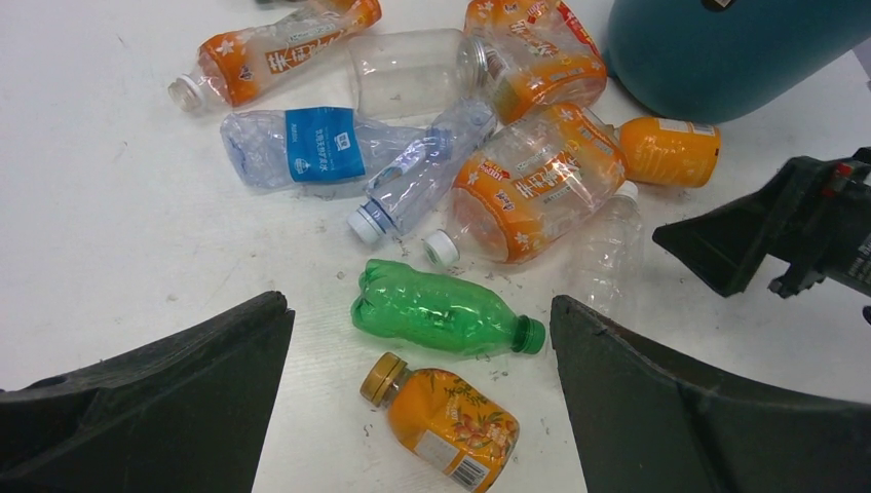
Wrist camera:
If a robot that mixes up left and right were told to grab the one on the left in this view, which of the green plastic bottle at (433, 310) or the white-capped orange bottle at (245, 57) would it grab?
the green plastic bottle
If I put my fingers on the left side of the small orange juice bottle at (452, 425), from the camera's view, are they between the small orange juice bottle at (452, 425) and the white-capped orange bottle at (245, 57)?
yes
